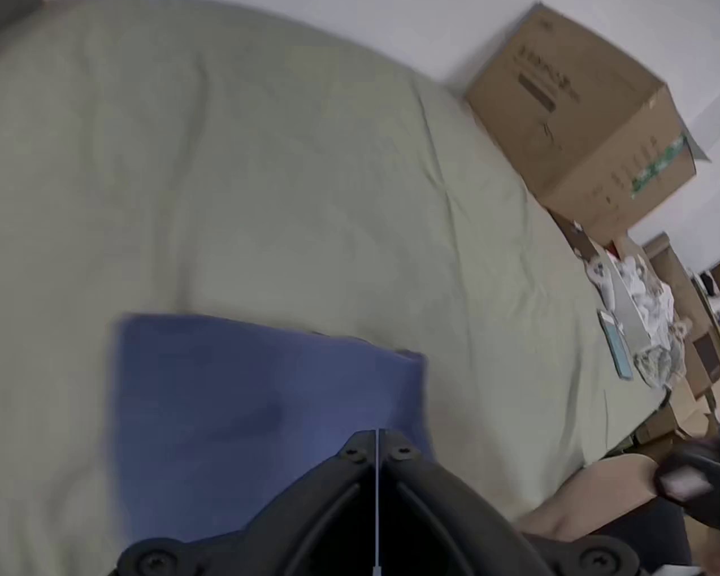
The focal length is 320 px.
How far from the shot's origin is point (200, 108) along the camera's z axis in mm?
339

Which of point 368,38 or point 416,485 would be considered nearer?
point 416,485

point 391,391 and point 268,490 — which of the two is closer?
point 268,490

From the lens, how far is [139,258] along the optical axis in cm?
21.6

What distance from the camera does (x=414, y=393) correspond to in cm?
26.0

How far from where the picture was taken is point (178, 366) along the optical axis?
18.9 cm

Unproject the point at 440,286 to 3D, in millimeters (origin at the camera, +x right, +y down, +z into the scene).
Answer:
(92, -2, 360)

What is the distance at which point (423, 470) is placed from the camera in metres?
0.07

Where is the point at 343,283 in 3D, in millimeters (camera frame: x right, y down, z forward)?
(-15, -4, 297)

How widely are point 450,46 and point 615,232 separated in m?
0.90

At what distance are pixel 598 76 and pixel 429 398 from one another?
947mm

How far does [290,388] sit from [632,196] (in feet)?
3.73

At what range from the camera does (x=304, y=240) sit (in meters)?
0.30

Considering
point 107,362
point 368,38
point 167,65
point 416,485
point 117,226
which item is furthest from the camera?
point 368,38

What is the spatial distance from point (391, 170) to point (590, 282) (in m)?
0.60

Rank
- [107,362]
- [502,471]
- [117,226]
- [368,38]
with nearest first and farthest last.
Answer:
1. [107,362]
2. [117,226]
3. [502,471]
4. [368,38]

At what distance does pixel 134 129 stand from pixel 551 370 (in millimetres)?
606

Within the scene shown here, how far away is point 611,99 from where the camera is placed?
563mm

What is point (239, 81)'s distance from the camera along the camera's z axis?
0.41m

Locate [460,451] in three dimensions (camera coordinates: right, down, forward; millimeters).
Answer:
(89, 147, 254)

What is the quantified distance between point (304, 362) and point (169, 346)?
0.10 m

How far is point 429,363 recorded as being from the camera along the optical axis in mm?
291

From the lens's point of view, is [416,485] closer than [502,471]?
Yes
